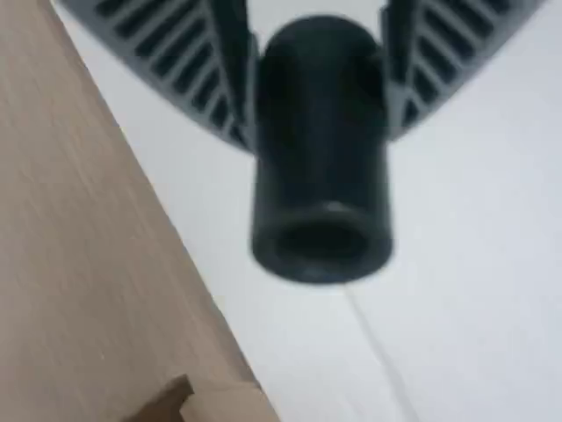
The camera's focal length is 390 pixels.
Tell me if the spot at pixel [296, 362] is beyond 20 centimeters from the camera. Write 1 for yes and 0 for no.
1
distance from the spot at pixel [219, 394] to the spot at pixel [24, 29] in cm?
24.9 centimeters
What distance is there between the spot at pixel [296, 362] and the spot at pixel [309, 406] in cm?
3.5 centimeters
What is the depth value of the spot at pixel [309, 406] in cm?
27.9 centimeters
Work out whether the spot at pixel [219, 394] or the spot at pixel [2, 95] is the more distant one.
The spot at pixel [219, 394]
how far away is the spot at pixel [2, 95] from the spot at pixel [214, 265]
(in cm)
15.3 centimeters
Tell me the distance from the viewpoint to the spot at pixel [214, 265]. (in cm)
25.5 centimeters
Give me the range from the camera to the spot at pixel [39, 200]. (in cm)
22.9 centimeters
